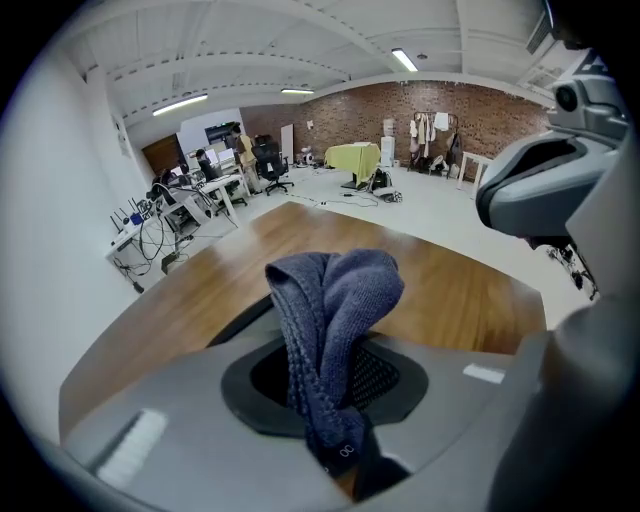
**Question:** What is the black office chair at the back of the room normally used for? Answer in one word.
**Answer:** Sitting

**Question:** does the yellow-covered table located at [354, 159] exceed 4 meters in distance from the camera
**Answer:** no

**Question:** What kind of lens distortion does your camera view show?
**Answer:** Strong fisheye distortion

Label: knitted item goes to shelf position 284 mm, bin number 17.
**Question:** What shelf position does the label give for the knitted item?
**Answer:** The label gives a shelf position of 284 mm.

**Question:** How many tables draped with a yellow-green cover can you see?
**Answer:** There is one table with a yellow-green cover.

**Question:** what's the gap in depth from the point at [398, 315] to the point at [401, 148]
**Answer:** 3.23 meters

